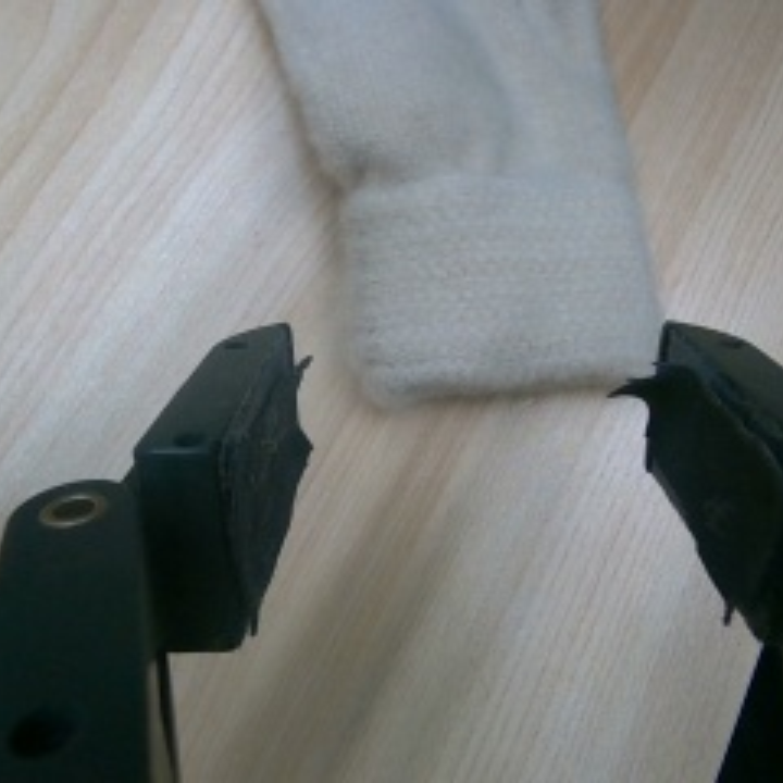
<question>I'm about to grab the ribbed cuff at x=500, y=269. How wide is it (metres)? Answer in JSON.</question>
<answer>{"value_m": 0.052}</answer>
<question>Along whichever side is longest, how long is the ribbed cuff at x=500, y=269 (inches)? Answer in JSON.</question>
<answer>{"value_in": 3.0}</answer>
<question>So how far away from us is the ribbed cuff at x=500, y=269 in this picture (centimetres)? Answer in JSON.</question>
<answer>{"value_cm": 16.8}</answer>
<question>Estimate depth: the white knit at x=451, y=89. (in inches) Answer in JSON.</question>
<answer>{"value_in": 6.7}</answer>
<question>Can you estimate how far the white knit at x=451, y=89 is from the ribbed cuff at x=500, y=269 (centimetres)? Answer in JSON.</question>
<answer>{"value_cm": 4.6}</answer>
